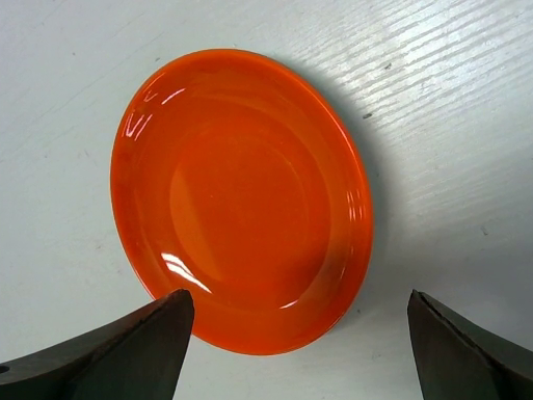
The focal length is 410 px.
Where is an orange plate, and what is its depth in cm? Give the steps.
Location: (245, 203)
Endpoints: (173, 60), (308, 343)
Apparent size = sqrt((308 - 173)**2 + (343 - 60)**2) = 314 px
Real size ~ 14.8 cm
Distance = focal length * real size / apparent size = 410 * 14.8 / 314 = 19.3 cm
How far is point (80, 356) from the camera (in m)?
0.085
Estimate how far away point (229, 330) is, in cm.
23.0
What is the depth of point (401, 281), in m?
0.202
